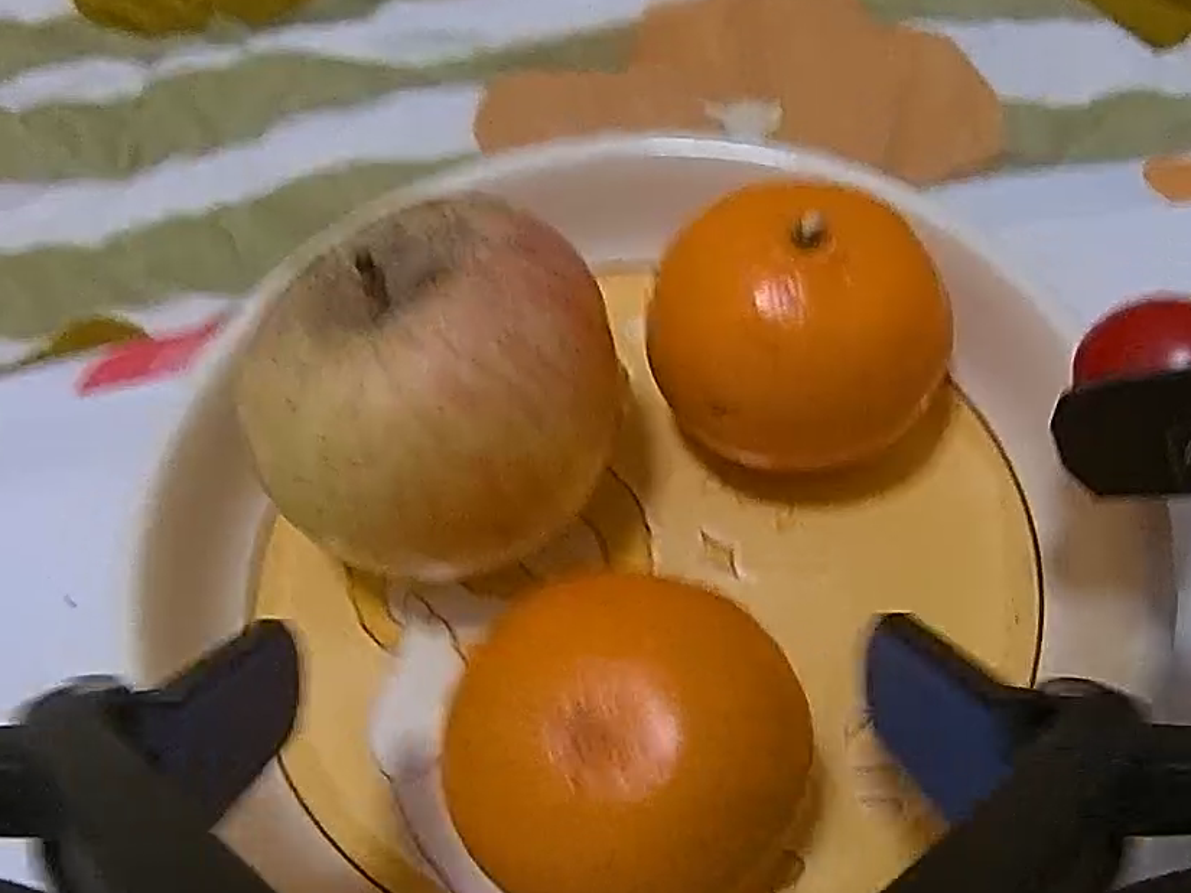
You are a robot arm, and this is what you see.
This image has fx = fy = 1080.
Query: Set the gripper width for the large red-yellow apple: how wide is it? No need to be exact.
Result: 3in
Query: How distant is the large red-yellow apple seen at (433, 383) from the orange seen at (625, 760)? No need to be exact.
Result: 3in
